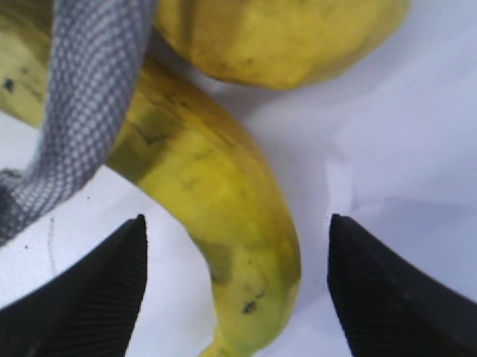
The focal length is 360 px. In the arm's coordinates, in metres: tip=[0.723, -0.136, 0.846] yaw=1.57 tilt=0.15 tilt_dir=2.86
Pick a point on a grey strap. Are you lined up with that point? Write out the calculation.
Grey strap: at (83, 111)
Where the gripper would land: (236, 241)
Offset right in the picture ≈ -0.033 m
Offset up in the picture ≈ 0.048 m
Picture right, in the arm's axes = (cos(yaw), sin(yaw)) = (cos(1.57), sin(1.57)) = (0.001, 1.000)
Picture up, in the arm's axes = (-sin(yaw), cos(yaw)) = (-1.000, 0.001)
Move = offset right × picture right + offset up × picture up = -0.033 × (0.001, 1.000) + 0.048 × (-1.000, 0.001) = (-0.048, -0.033) m
Goal = tip + move = (0.723, -0.136) + (-0.048, -0.033) = (0.675, -0.169) m
Distance to move = √((-0.048)² + (-0.033)²) = 0.058 m
Lined up (within 0.02 m)? 0.058 ≥ 0.02, so no
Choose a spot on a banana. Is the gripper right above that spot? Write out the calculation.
Banana: at (202, 187)
Where the gripper would land: (236, 241)
Offset right in the picture ≈ -0.010 m
Offset up in the picture ≈ 0.025 m
Picture right, in the arm's axes = (cos(yaw), sin(yaw)) = (cos(1.57), sin(1.57)) = (0.001, 1.000)
Picture up, in the arm's axes = (-sin(yaw), cos(yaw)) = (-1.000, 0.001)
Move = offset right × picture right + offset up × picture up = -0.010 × (0.001, 1.000) + 0.025 × (-1.000, 0.001) = (-0.025, -0.010) m
Goal = tip + move = (0.723, -0.136) + (-0.025, -0.010) = (0.698, -0.146) m
Distance to move = √((-0.025)² + (-0.010)²) = 0.027 m
Lined up (within 0.02 m)? 0.027 ≥ 0.02, so no
